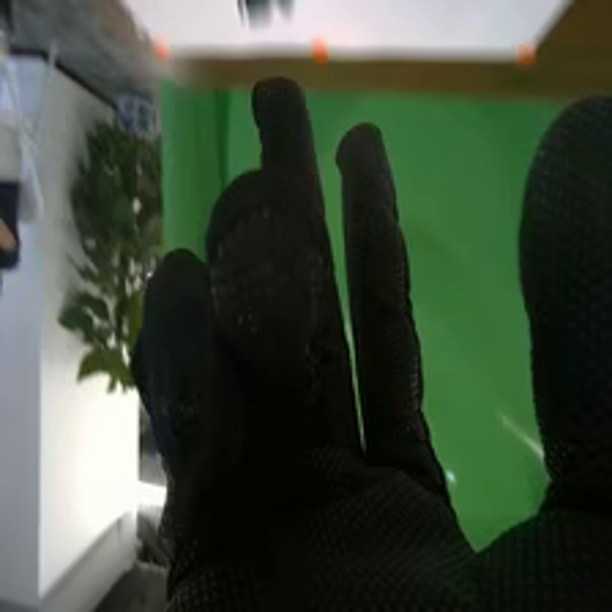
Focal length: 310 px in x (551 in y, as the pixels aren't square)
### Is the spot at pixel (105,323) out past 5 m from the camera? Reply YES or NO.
NO

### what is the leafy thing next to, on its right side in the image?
It's next to the flat green surface.

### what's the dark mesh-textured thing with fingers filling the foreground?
a black glove or gloved hand

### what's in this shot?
A black textured glove or gripper hand with its fingers spread in front of a flat green surface, with a leafy plant and white furniture-like shapes off to the left.

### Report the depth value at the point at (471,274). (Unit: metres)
1.1 m

